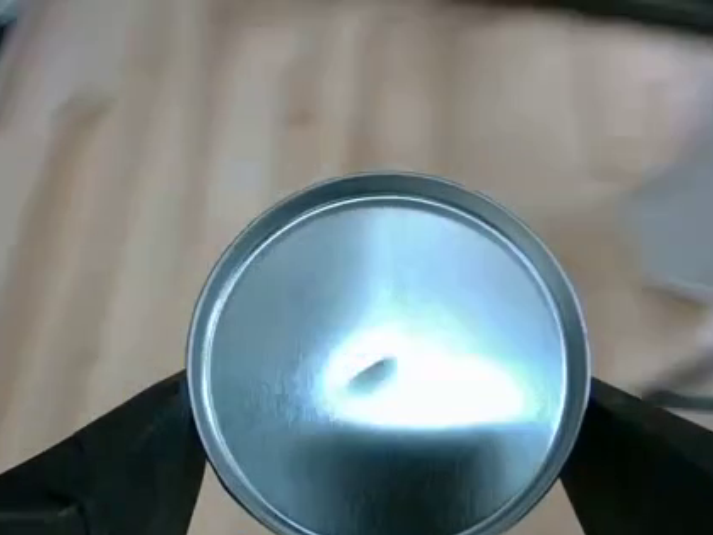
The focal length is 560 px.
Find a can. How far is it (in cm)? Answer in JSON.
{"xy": [389, 379], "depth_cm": 9.5}
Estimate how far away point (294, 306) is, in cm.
9.6
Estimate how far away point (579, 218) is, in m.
0.450
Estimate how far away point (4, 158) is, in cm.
41.0
